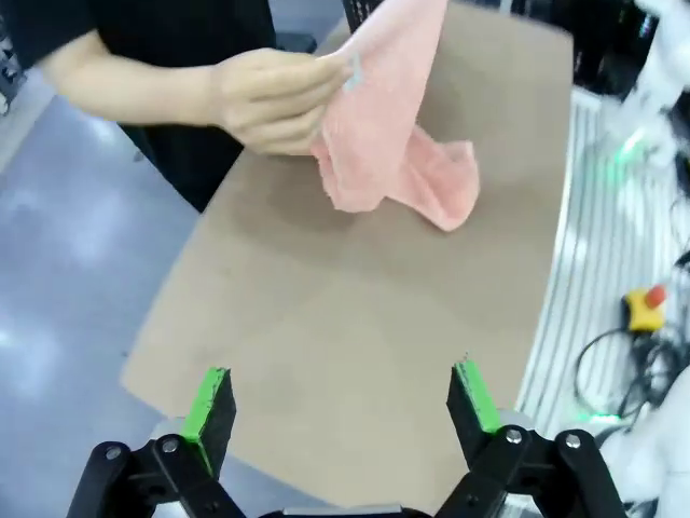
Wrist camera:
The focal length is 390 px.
### If I'm looking through this camera, how far away is the spot at 422,492?
approximately 47.9cm

### Depth estimate for the spot at 673,240, please.
approximately 71.1cm

### Give me the range from the camera to the spot at 249,36.
approximately 61.7cm

### Which of the spot at 91,51 and the spot at 174,225 is the camera farther from?
the spot at 174,225

